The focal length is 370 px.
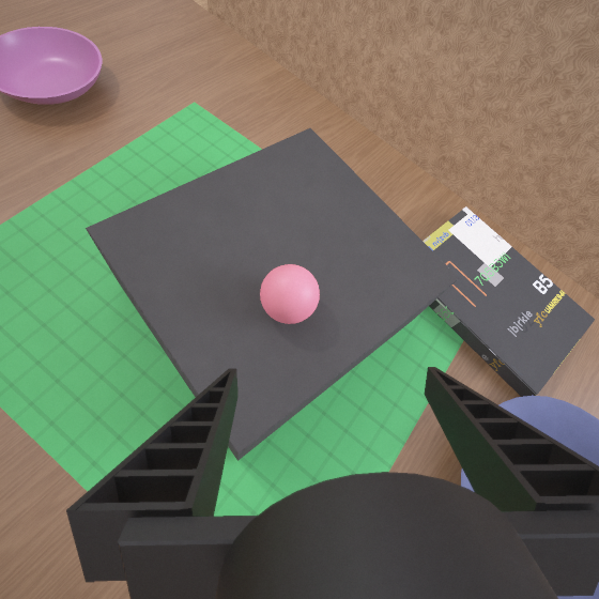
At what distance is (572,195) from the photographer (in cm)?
60.0

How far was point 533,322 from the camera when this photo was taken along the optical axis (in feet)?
1.26

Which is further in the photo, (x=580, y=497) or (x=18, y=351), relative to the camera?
(x=18, y=351)

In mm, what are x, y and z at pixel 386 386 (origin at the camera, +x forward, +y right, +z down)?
(351, 82, 82)

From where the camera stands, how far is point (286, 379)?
0.25m

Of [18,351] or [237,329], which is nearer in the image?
[237,329]

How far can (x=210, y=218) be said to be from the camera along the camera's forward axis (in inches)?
11.47

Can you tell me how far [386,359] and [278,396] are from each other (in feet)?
0.51

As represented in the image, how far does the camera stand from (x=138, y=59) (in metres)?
0.49

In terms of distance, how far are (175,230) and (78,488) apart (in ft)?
0.68

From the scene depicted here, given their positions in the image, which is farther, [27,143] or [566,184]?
[566,184]

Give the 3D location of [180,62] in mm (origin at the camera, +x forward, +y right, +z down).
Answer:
(502, -160, -318)

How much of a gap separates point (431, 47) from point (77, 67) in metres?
0.52

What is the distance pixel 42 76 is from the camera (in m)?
0.45

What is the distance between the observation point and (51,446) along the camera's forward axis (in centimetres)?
29.0

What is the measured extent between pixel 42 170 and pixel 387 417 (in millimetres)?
433

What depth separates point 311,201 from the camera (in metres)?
0.31
